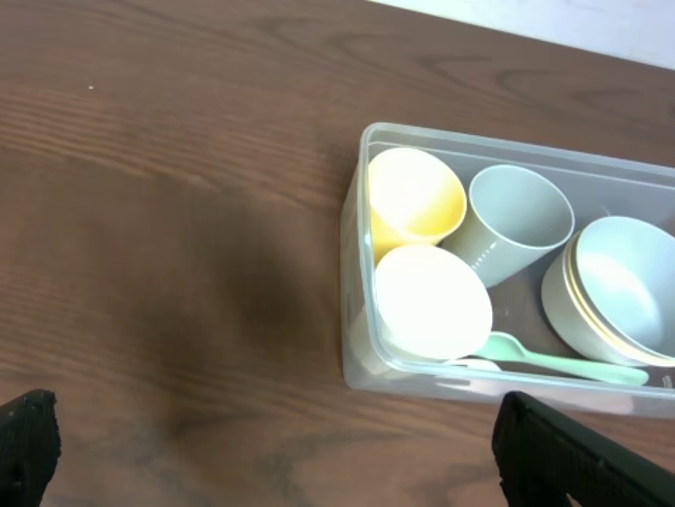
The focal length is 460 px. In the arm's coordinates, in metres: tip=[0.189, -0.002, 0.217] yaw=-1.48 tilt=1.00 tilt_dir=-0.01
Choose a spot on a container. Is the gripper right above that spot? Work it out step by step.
Container: at (665, 196)
Spot straight below the gripper: (212, 488)
Error right in the image ≈ 0.353 m
Error up in the image ≈ 0.213 m
Image right, in the arm's axes = (cos(yaw), sin(yaw)) = (cos(-1.48), sin(-1.48)) = (0.091, -0.996)
Image up, in the arm's axes = (-sin(yaw), cos(yaw)) = (0.996, 0.091)
Move = error right * image right + error up * image up = 0.353 * (0.091, -0.996) + 0.213 * (0.996, 0.091) = (0.244, -0.332) m
Target = tip + move = (0.189, -0.002) + (0.244, -0.332) = (0.433, -0.334) m
Distance to move = sqrt(0.244^2 + (-0.332)^2) = 0.412 m
Lined up (within 0.02 m)? 0.412 >= 0.02, so no
